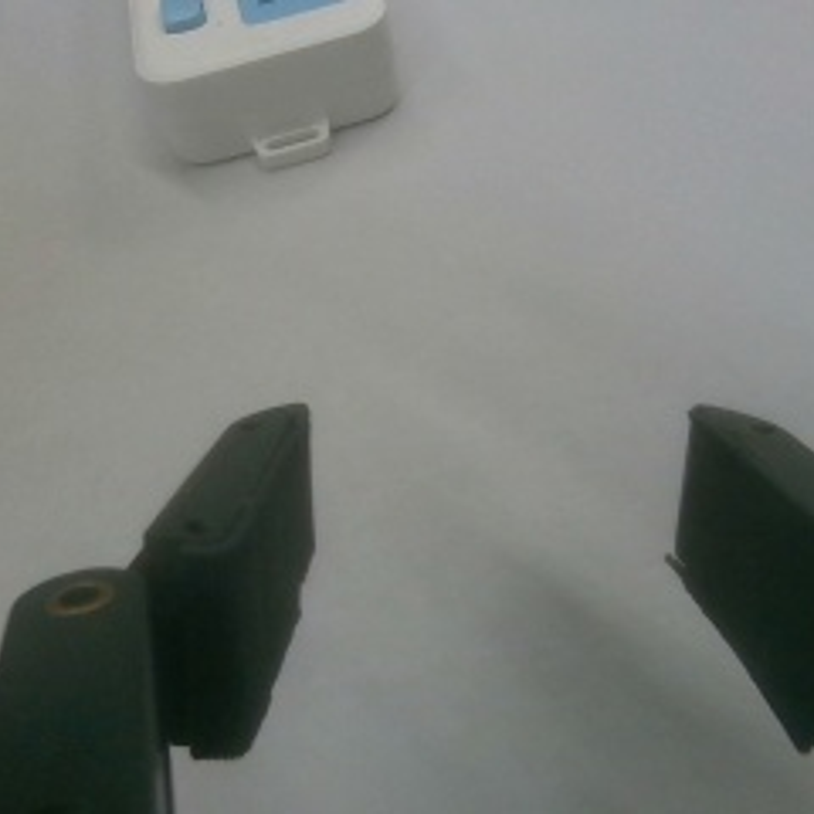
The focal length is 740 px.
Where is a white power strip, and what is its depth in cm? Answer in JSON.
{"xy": [266, 72], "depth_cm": 19.6}
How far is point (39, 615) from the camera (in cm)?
6.4
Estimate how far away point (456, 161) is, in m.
0.205
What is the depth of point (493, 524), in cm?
14.5
